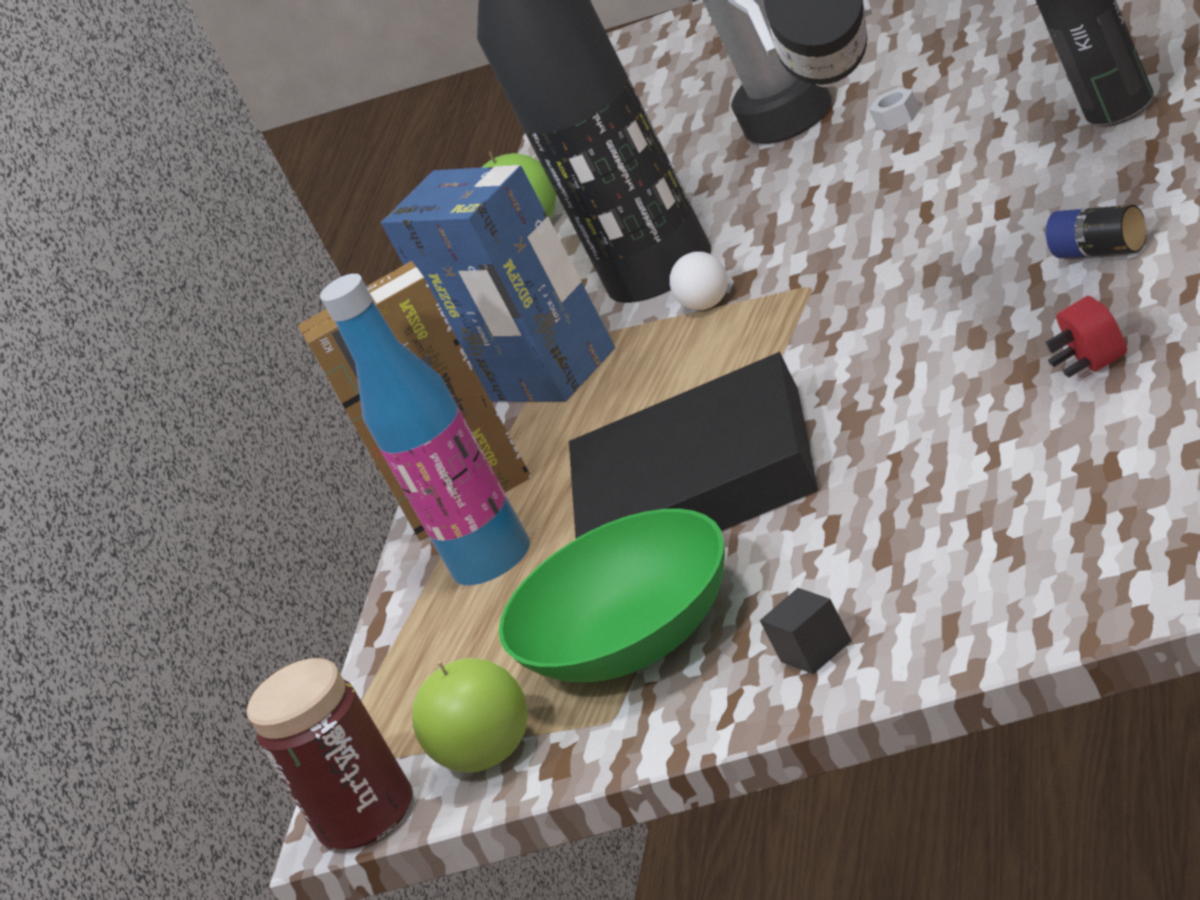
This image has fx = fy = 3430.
depth to the battery located at (1096, 231) = 2.3 meters
the nut located at (894, 109) depth = 2.7 meters
the charger located at (1086, 337) camera distance = 2.2 meters
point-to-point distance the battery located at (1096, 231)–the nut located at (894, 109) = 0.4 meters
the spot at pixel (398, 415) camera range = 2.3 meters
the bottle located at (427, 444) camera depth = 2.3 meters
